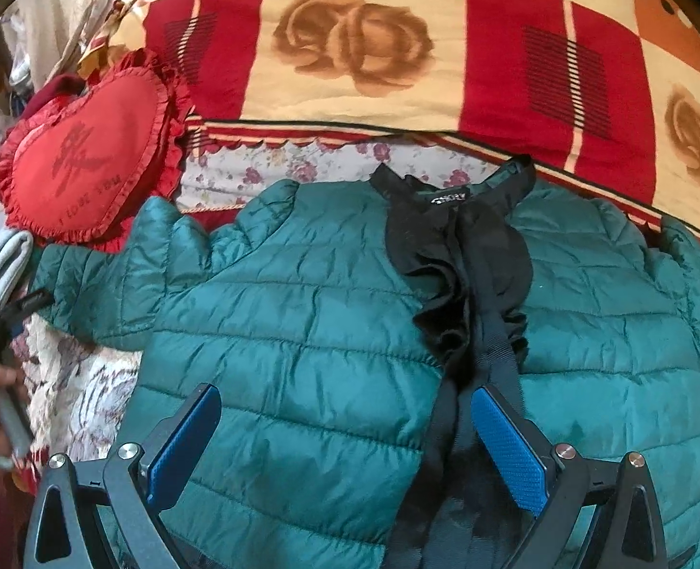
the dark green quilted jacket at <290, 326> ↔ the black ruffled placket at <464, 287> distance (centimeters)	10.6
distance the surface at <544, 234> to the surface at <127, 370> (centimeters)	38.7
the surface at <210, 128> distance from the surface at <495, 152> (centimeters)	35.4
camera-to-dark green quilted jacket at <290, 326> distance (centimeters)	17.8
the surface at <359, 382> depth estimate (centimeters)	14.3
